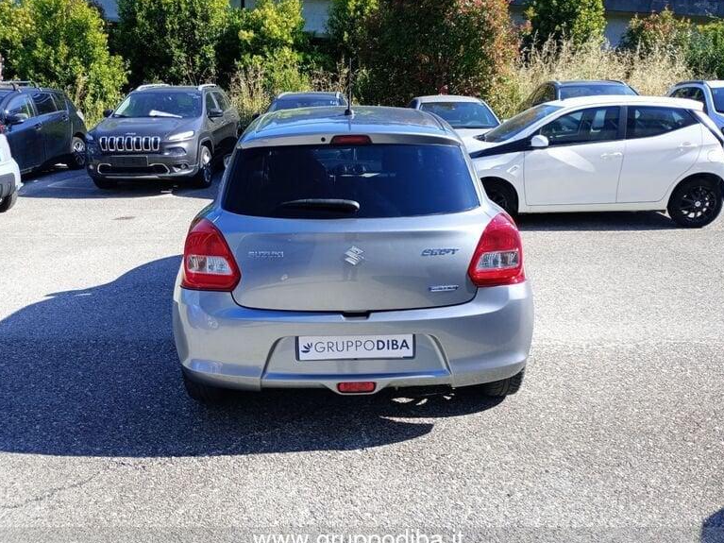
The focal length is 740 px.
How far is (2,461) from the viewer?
3808mm

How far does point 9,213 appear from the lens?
35.6 ft

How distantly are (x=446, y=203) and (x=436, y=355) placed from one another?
2.70ft

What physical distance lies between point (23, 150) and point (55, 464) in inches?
431

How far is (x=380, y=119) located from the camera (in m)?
4.58

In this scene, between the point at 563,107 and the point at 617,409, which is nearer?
the point at 617,409

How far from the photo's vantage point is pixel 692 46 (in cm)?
2402

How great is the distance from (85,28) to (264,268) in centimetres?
1884

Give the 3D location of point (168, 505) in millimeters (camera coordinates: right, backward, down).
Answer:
(-887, -3408, 1073)

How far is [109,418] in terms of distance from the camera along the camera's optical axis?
4.25 m

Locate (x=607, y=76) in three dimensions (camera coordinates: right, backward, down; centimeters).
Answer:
(675, -2052, -537)

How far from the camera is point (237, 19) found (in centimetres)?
2374

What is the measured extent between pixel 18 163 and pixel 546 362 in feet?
36.5

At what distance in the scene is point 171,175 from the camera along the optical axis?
12.3 m

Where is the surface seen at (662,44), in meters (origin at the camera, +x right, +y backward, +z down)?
(9.81, -24.39, -7.41)

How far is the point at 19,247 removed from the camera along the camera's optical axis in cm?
865

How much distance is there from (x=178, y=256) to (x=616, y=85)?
10449 millimetres

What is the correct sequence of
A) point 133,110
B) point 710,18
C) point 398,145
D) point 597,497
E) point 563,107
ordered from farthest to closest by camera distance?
point 710,18
point 133,110
point 563,107
point 398,145
point 597,497

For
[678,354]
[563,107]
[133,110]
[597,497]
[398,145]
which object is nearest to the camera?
[597,497]

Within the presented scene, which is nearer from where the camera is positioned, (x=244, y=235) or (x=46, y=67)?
(x=244, y=235)

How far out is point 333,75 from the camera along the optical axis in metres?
22.3

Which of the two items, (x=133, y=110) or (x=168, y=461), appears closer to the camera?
(x=168, y=461)

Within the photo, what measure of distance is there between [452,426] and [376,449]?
1.68ft
